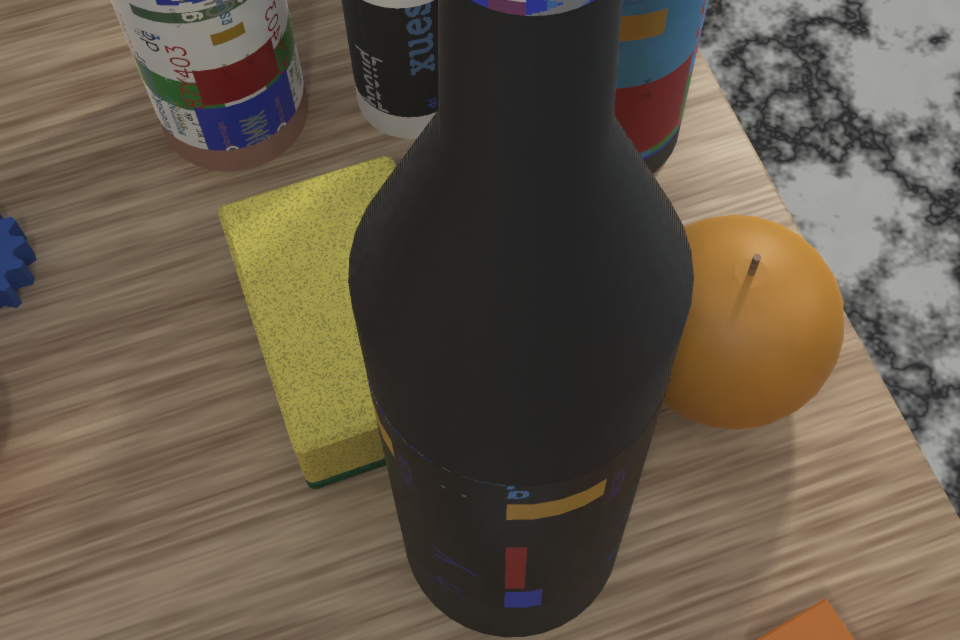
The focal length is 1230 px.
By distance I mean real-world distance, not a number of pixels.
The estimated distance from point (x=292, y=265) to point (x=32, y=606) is 5.8 inches.
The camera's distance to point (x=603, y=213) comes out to 8.9 inches.
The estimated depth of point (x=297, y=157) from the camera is 20.1 inches.
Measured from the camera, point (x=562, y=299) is 9.2 inches away.
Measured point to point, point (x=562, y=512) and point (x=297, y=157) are 10.0 inches apart.
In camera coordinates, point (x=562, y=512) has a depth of 12.1 inches.
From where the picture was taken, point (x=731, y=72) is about 54.5 inches away.
